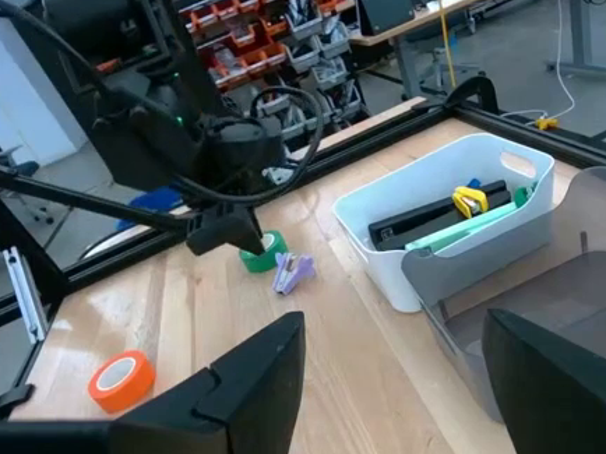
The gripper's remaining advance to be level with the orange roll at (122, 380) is 289 mm.
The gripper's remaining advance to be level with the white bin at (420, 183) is 410 mm.
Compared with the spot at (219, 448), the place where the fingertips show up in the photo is higher.
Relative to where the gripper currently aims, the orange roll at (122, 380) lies 245 mm left and 231 mm down.
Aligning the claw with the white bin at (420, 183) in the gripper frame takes 69 mm right and 53 mm down.
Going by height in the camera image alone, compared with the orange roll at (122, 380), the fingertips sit higher.
